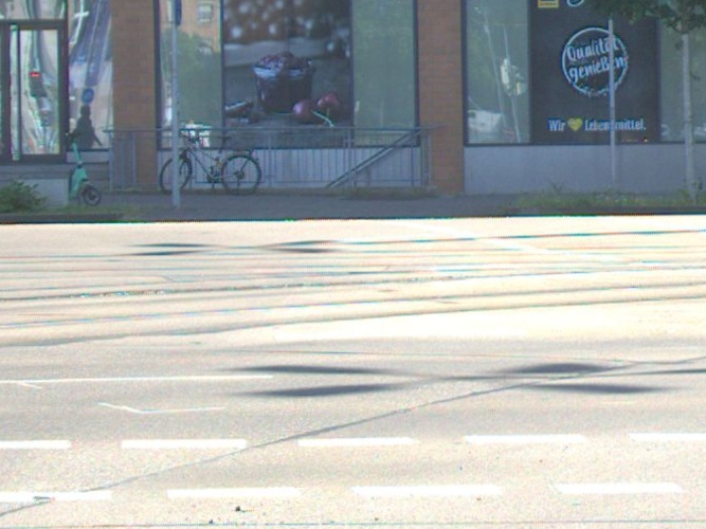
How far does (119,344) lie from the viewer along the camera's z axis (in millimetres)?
20797

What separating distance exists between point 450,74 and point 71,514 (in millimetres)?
50533

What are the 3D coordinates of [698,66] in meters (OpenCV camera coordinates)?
(5.98, -3.43, 62.80)

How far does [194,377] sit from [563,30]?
45268mm

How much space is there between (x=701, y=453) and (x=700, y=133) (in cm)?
4845

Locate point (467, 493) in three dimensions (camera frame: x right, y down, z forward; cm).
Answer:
(42, 83, 1335)

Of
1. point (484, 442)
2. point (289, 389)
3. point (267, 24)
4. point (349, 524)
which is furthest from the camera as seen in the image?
point (267, 24)

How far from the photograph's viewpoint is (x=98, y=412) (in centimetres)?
1640

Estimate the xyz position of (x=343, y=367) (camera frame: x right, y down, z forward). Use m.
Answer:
(-0.05, 0.53, 19.04)

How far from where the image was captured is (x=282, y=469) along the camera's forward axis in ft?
46.8

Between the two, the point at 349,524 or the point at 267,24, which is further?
the point at 267,24

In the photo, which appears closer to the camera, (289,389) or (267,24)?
(289,389)

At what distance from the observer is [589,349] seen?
19817 millimetres

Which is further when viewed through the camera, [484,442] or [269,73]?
[269,73]

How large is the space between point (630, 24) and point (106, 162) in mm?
9696

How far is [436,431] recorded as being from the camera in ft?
51.1

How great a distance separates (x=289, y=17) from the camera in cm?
6347

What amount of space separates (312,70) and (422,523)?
51.1 metres

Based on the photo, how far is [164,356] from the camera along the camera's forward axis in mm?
19786

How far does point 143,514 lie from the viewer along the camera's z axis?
42.2 feet

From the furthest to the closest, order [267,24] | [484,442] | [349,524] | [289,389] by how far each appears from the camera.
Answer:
[267,24], [289,389], [484,442], [349,524]

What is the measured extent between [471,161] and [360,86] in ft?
7.70

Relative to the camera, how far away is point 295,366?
19.0 metres
